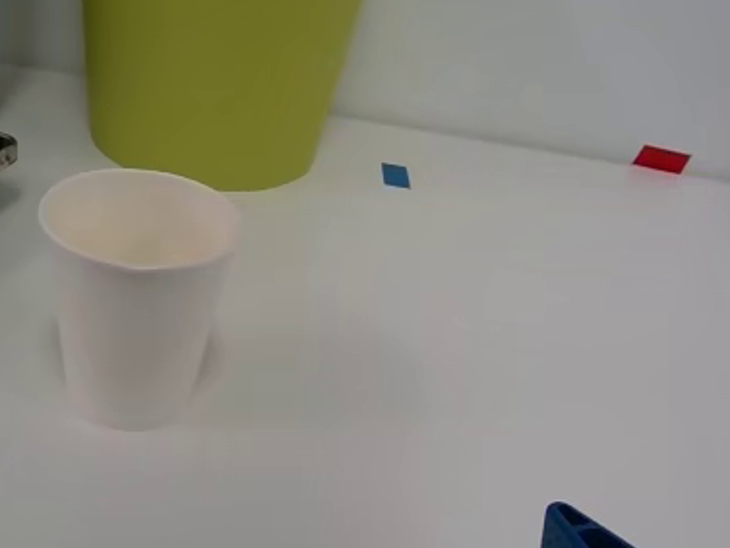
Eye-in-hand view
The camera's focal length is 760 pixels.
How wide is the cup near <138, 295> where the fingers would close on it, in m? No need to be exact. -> 0.06 metres
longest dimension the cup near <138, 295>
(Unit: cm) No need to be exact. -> 10 centimetres
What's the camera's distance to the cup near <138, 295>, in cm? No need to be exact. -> 25 centimetres
